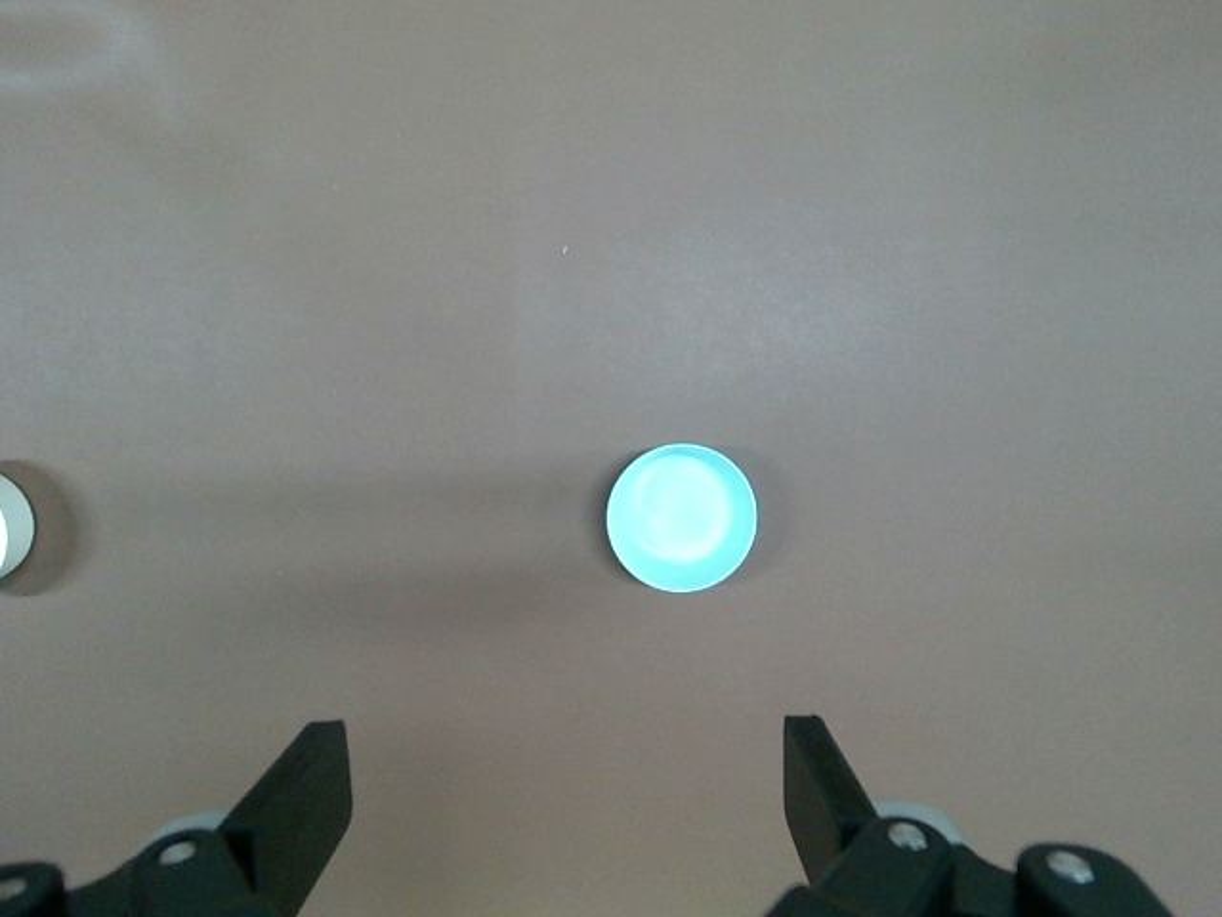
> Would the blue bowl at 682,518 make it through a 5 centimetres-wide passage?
No.
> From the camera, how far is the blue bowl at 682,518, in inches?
~24.1 inches.
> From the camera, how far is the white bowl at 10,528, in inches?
~23.0 inches.
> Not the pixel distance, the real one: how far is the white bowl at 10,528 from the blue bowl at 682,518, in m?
~0.538 metres.
